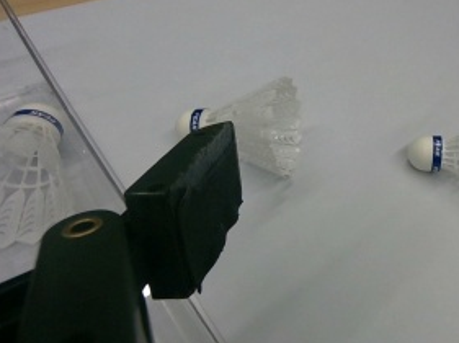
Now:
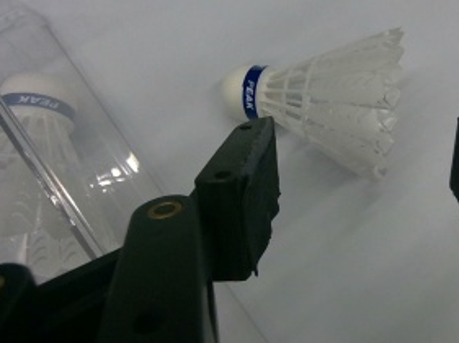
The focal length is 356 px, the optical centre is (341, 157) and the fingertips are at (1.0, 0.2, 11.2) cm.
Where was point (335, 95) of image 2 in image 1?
[252, 122]
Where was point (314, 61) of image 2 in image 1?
[234, 102]
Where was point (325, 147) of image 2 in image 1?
[252, 158]
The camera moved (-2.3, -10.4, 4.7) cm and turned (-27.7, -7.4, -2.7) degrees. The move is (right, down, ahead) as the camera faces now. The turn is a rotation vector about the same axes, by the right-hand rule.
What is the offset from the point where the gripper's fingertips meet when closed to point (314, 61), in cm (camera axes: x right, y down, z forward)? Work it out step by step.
Same point in image 1: (234, 102)
Lens distortion: small
Without the rotation = (234, 102) rotated by (27.7, 7.4, 2.7) degrees = (273, -106)
Parallax in y = -106 - 61 = -167 px
Pixels from centre = -106 - 157 = -263 px
Depth = (focal length × move down - pixels from centre × move ahead) / parallax = (356 × (-10.4) - (-263) × 4.7) / (-167) = (-3702.4 - (-1236.1)) / (-167) = -2466.3 / (-167) = 14.8 cm
Right of the camera = (x - centre x) × depth / focal length = (314 - 341) × 14.8 / 356 = -1.1 cm
Down from the camera = (y - centre y) × depth / focal length = (61 - 157) × 14.8 / 356 = -4.0 cm
From the fingertips = (right, down, depth) - fingertips = (-1.1, -4.0, 14.8) - (1.0, 0.2, 11.2) = (-2.1, -4.2, 3.6) cm
Would closing now pinch that exact spot? no
